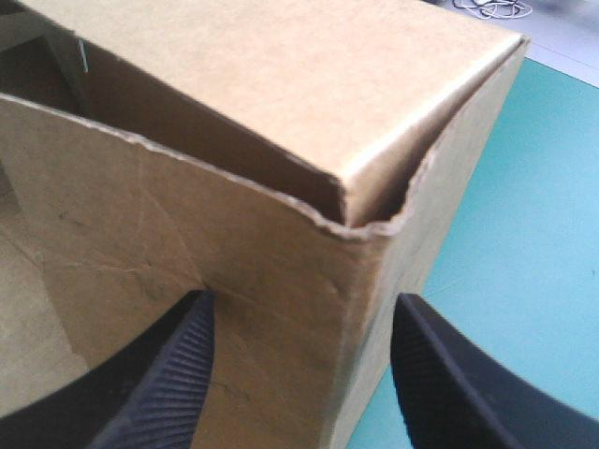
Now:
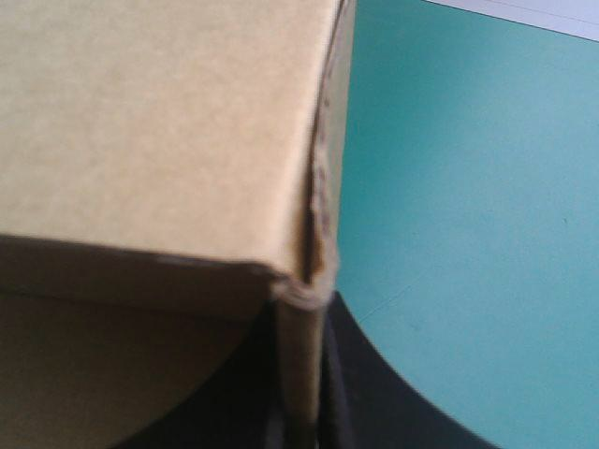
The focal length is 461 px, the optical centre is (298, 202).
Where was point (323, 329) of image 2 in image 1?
on the gripper
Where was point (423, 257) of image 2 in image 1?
[447, 273]
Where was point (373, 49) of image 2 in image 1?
hidden
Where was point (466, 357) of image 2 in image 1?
hidden
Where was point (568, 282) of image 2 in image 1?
[577, 326]
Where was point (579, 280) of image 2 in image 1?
[588, 327]
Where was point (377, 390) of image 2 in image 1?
on the gripper
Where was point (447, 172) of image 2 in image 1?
[489, 206]
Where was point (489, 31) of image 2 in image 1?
[563, 89]
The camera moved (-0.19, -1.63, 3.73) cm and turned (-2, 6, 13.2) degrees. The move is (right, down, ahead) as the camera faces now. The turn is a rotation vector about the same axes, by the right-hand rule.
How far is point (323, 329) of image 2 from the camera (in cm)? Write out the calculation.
Same point in image 1: it moves with the camera, so can't triangulate
Depth ~ 9.8 cm
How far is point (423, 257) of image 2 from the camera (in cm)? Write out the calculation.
Same point in image 1: (447, 273)
Lens distortion: small
Without the rotation = (447, 273) rotated by (2, -6, -13.2) degrees = (405, 226)
Parallax in y = 226 - 257 = -31 px
Pixels from centre = 226 - 202 = 24 px
Depth = (focal length * move down - pixels from centre * move ahead) / parallax = (461 * (-1.63) - 24 * 3.73) / (-31) = (-751.43 - 89.52) / (-31) = -840.95 / (-31) = 27.1 cm
